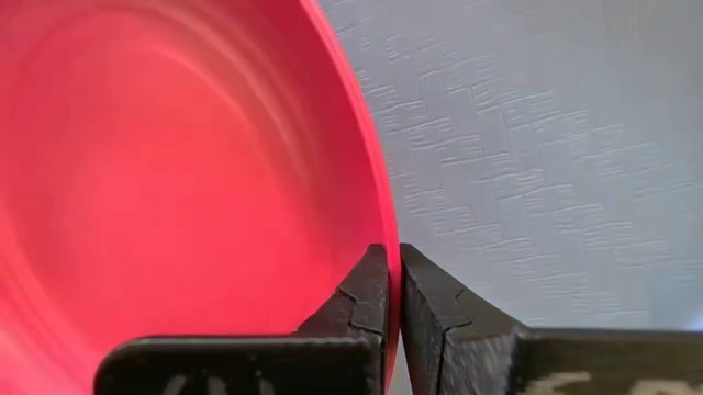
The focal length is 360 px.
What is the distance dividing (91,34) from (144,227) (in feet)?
0.262

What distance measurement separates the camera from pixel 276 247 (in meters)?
0.138

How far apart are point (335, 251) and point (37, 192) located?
14.6 cm

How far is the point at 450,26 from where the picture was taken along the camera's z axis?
120mm

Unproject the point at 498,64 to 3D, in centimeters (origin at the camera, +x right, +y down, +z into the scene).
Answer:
(4.7, -4.5, 11.9)

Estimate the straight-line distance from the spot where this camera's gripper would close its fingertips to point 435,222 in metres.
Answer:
0.036

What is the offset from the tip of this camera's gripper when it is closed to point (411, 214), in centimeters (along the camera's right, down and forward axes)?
(1.1, -1.2, 3.1)

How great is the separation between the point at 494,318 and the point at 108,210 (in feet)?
0.536

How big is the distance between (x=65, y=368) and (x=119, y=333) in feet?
0.133

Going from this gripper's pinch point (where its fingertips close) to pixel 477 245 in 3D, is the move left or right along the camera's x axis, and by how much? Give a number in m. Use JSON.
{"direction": "right", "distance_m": 0.035}

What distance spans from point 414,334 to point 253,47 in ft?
0.347

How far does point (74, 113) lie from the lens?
151 millimetres

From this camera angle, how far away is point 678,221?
116 mm

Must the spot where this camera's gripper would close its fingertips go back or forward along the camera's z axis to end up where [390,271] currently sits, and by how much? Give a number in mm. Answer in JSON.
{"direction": "back", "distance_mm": 19}

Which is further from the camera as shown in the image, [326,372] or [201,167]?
[201,167]

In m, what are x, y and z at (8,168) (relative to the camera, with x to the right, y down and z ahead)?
(-0.161, -0.014, 0.164)

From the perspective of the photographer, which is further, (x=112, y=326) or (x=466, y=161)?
(x=112, y=326)

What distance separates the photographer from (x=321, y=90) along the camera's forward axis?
0.387 feet

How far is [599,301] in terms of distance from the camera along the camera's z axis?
12.8 cm

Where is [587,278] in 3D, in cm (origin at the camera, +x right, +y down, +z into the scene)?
(8.3, 2.9, 12.8)

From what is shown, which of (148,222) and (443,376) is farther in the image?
(148,222)

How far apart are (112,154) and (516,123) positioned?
0.527ft

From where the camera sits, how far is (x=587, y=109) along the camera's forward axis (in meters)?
0.115

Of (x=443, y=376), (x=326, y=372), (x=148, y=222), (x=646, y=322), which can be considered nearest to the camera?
(x=326, y=372)

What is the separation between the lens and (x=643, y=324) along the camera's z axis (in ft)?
0.413

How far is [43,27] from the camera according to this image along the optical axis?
0.473 ft

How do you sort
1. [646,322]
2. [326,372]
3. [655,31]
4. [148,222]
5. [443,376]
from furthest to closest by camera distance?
[148,222] → [646,322] → [655,31] → [443,376] → [326,372]
